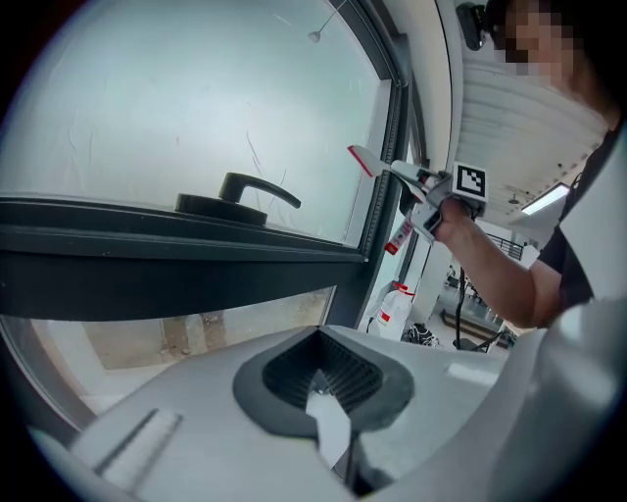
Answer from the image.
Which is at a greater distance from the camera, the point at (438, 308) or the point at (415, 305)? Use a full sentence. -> Seen from the camera, of the point at (438, 308) and the point at (415, 305) the further one is the point at (438, 308).
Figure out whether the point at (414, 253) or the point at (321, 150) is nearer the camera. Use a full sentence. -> Of the point at (414, 253) and the point at (321, 150), the one nearer the lens is the point at (321, 150).
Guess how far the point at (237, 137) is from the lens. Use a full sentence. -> The image puts the point at (237, 137) at a depth of 0.16 m.
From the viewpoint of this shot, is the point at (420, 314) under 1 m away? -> No.
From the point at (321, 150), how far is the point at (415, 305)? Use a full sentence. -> The 3D distance between the point at (321, 150) and the point at (415, 305) comes to 3.03 m.
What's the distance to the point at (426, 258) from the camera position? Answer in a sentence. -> The distance between the camera and the point at (426, 258) comes out to 2.33 m.
